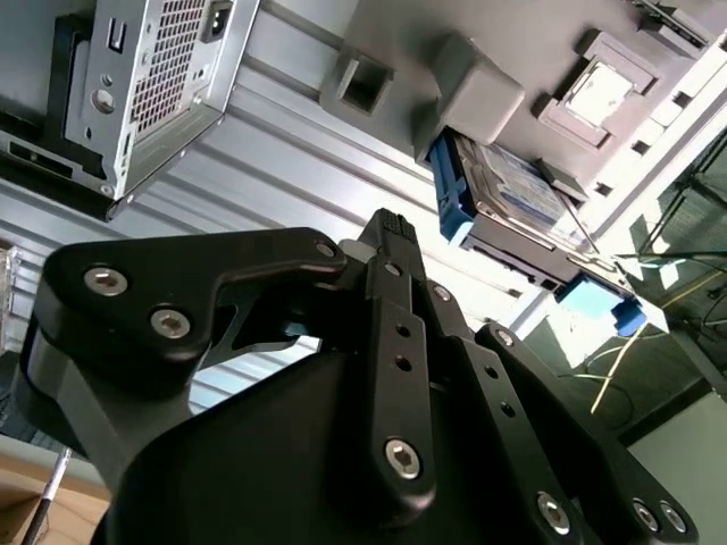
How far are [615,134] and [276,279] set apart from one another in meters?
0.324

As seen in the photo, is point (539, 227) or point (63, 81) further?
point (539, 227)

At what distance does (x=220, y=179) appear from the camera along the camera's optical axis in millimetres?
379

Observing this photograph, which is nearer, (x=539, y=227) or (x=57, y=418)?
(x=57, y=418)

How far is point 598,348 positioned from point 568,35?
144.8 centimetres

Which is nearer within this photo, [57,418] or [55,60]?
[57,418]

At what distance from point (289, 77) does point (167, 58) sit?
4.59 inches

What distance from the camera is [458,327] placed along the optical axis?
0.383 ft

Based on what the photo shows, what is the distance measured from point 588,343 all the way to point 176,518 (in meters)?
1.666

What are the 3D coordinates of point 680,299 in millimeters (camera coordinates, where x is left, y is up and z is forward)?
(-991, -90, 1381)

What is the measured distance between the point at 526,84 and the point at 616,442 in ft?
0.935

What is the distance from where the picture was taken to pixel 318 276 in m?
0.111

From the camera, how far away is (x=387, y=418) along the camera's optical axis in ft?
0.230

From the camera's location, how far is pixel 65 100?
179 millimetres

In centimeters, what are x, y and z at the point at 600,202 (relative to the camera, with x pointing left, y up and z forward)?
(-19.8, 5.6, 37.1)

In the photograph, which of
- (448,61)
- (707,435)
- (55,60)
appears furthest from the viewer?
(707,435)

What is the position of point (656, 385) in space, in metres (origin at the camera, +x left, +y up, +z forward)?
(-1.045, -0.410, 1.582)

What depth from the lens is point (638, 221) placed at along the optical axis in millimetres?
1255

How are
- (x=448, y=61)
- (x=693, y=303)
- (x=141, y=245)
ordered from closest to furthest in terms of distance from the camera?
(x=141, y=245)
(x=448, y=61)
(x=693, y=303)

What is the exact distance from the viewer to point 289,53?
0.321 metres

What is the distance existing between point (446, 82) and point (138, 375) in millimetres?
214

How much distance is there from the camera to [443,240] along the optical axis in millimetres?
400

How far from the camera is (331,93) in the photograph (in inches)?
12.99
